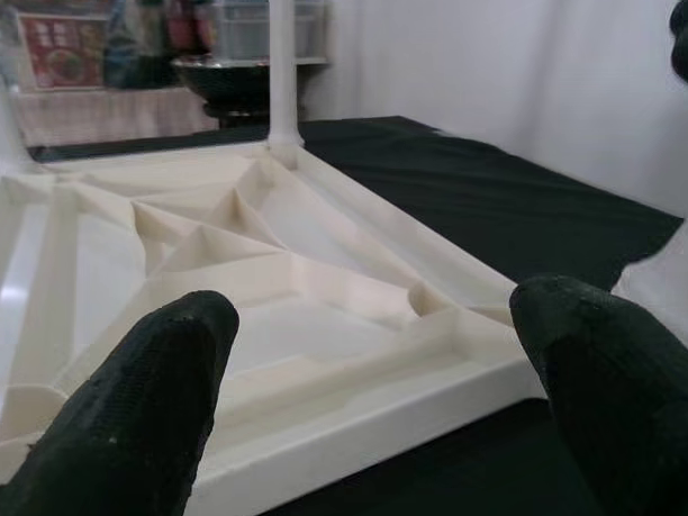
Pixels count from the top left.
distance from camera to the spot at pixel x=528, y=136?
=> The camera sees the spot at pixel x=528, y=136 at a depth of 650mm.
From this vantage point, how far off is the spot at pixel x=282, y=249?
=> The distance between the lens and the spot at pixel x=282, y=249 is 305mm.
Is the spot at pixel x=73, y=106 further back in the scene than the spot at pixel x=495, y=424?
=> yes
Give me the difference in range between the spot at pixel x=133, y=24 and the spot at pixel x=446, y=347, the first being farther.
=> Compared with the spot at pixel x=446, y=347, the spot at pixel x=133, y=24 is farther from the lens by 845mm.
